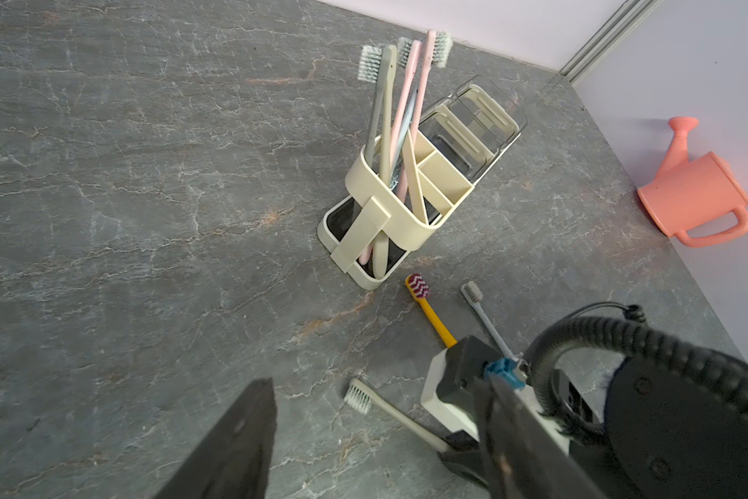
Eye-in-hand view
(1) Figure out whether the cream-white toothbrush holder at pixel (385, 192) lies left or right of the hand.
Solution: right
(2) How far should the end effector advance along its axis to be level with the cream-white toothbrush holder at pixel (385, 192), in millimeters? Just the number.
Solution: 166
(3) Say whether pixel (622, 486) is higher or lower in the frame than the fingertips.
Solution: lower
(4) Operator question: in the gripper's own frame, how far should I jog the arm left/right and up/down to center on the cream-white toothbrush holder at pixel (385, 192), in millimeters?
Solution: 11 right, 24 down
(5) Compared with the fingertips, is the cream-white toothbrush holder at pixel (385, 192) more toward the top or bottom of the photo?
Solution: top
